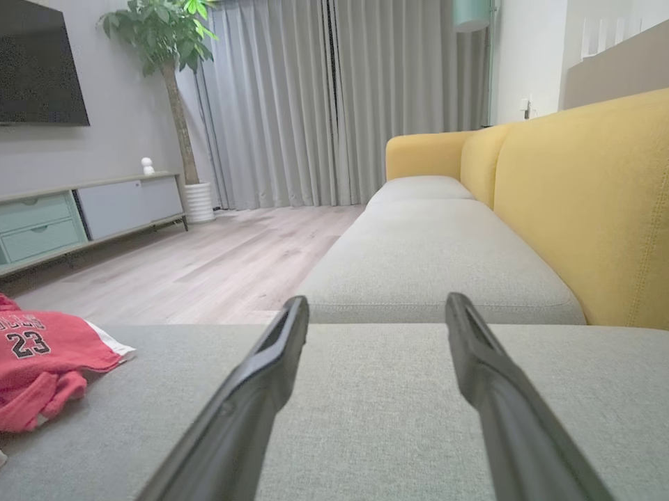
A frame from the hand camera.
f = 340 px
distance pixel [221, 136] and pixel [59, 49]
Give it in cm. A straight line from pixel [221, 136] to pixel [59, 49] would be 163.2 cm long.
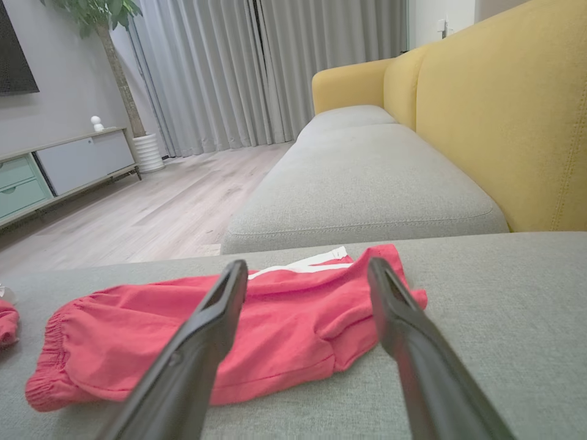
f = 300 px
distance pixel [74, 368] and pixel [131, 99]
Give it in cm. A straight line from pixel [74, 368] to pixel [131, 99] would be 344.8 cm long.
